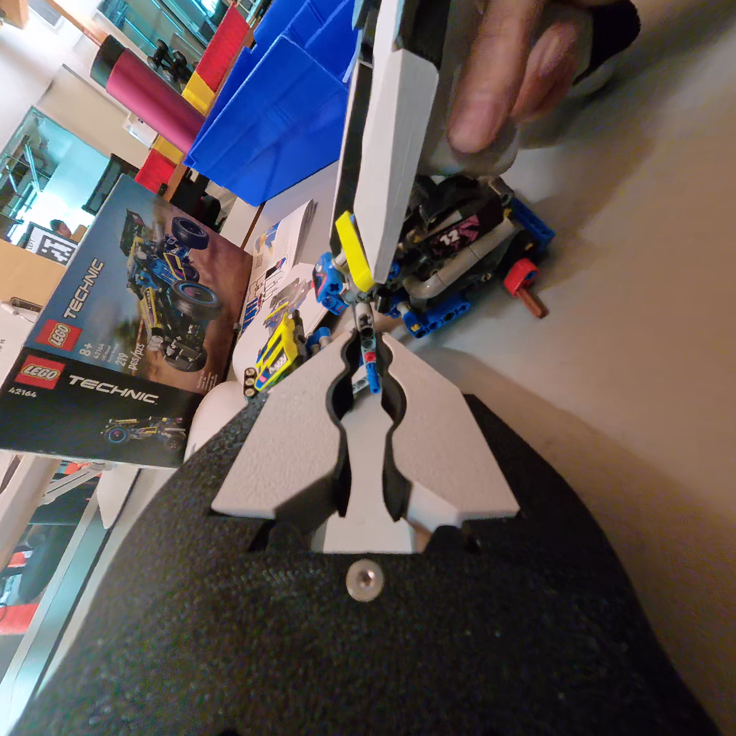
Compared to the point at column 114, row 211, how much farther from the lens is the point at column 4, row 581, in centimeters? Roughly 163.4 centimetres.
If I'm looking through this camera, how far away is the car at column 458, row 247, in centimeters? About 11.8 centimetres from the camera.
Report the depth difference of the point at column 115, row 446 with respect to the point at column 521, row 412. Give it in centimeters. That's about 12.2 centimetres.
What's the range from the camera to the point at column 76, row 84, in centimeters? About 471.7 centimetres from the camera.
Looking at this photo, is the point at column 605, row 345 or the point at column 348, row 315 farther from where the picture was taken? The point at column 348, row 315, by depth.
